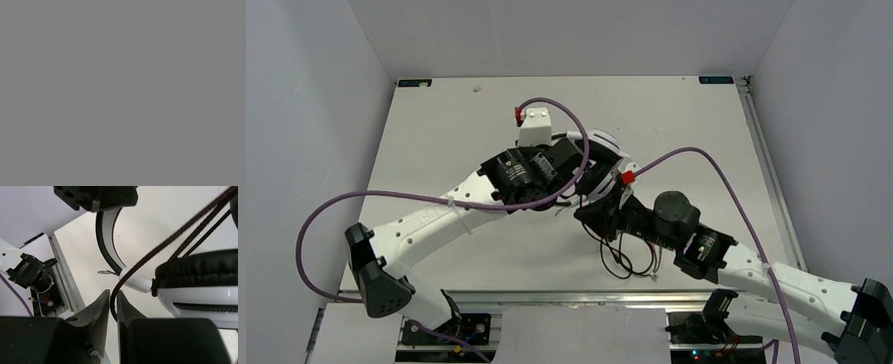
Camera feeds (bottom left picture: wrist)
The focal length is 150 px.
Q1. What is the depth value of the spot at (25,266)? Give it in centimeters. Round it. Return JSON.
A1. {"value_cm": 37}

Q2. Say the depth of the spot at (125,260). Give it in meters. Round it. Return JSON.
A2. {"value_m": 0.45}

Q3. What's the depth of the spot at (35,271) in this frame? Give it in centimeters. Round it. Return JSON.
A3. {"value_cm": 39}

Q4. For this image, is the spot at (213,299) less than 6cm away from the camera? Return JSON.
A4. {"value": false}

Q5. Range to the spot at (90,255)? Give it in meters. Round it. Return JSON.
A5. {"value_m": 0.51}

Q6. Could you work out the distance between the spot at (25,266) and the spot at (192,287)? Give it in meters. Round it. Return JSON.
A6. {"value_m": 0.40}

